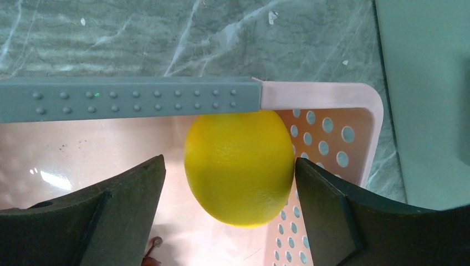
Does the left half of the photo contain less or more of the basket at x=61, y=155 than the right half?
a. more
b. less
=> a.
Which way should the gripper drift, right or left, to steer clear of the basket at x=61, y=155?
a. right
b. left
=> a.
